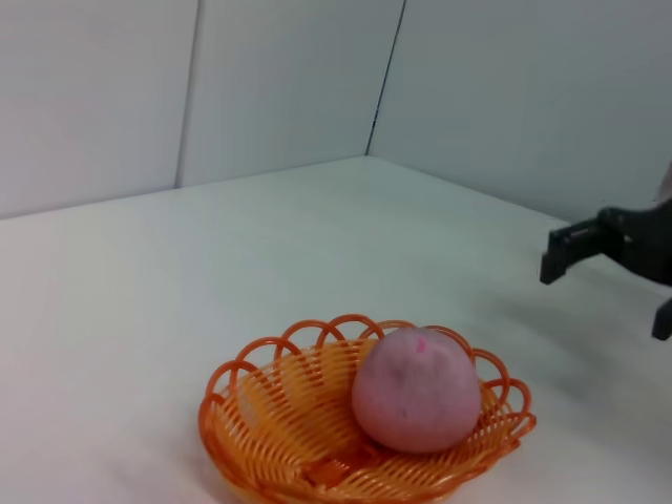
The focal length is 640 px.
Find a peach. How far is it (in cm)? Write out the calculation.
Location: (417, 392)
Opposite edges: (352, 390), (480, 390)
Apparent size = 480 - 352 = 128 px
True size ≈ 6.1 cm
Distance = focal length · true size / apparent size = 640 · 6.1 / 128 = 30.5 cm
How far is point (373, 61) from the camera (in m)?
0.81
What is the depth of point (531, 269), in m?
0.61
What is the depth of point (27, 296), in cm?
37.9
